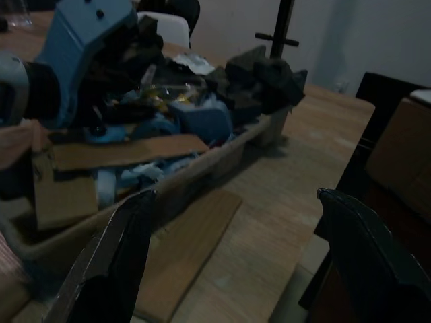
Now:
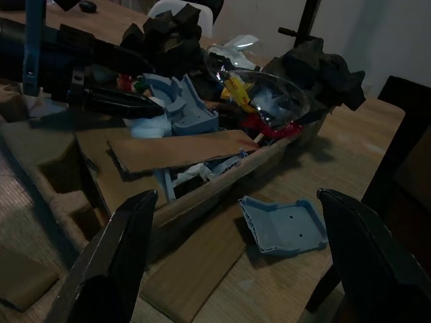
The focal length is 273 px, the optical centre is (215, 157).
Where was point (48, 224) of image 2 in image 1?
hidden
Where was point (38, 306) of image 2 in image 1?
[14, 319]
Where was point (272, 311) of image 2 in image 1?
[246, 304]
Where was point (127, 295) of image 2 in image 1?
on the gripper
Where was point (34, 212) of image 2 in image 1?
out of view
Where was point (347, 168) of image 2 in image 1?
[320, 163]
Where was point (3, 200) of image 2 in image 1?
out of view
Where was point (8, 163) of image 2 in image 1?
out of view
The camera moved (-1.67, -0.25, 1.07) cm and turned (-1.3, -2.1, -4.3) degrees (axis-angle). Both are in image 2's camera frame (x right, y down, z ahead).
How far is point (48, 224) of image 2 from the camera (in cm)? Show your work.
Same point in image 1: hidden, so can't triangulate
Depth ≈ 20.6 cm
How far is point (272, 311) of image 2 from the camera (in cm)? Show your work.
Same point in image 1: (246, 304)
Lens distortion: small
With the camera's turn undone = (246, 304) rotated by (1.3, 2.1, 4.3) degrees = (245, 299)
Disparity in x = 245 - 272 = -27 px
Pixels from centre = 245 - 215 = 30 px
Depth = (focal length · move right - pixels from centre · move ahead) / disparity = (273 · (-1.67) - 30 · 1.07) / (-27) = (-455.91 - 32.1) / (-27) = -488.01 / (-27) = 18.1 cm
